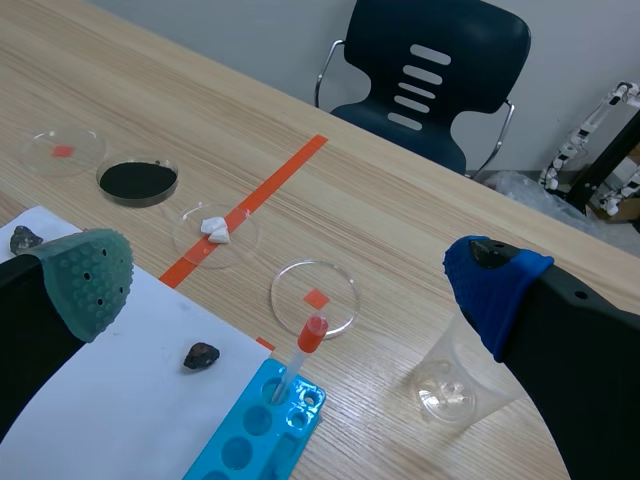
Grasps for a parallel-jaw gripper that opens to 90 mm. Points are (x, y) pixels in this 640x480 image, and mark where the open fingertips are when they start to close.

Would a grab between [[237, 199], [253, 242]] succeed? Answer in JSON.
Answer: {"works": false, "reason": "misses"}

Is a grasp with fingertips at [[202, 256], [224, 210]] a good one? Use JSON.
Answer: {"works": true}

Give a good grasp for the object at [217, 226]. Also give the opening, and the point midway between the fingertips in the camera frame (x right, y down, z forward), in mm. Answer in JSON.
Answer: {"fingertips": [[192, 237], [236, 229]], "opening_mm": 46, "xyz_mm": [-119, -5, 419]}

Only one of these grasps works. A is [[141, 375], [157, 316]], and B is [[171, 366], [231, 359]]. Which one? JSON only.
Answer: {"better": "B", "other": "misses"}

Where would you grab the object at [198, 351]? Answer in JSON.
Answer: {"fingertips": [[195, 383], [209, 338]]}

